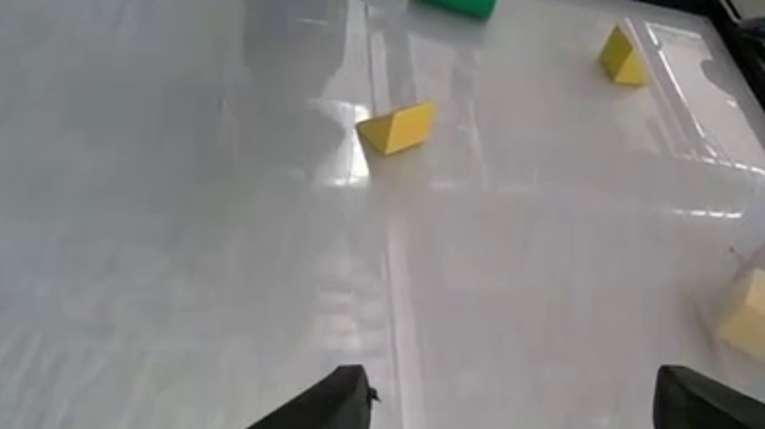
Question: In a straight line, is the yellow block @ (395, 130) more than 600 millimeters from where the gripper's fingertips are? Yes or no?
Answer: no

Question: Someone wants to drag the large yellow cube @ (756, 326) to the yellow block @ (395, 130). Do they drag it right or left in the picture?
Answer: left

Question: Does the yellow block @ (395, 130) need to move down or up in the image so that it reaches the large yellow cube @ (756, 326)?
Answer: down

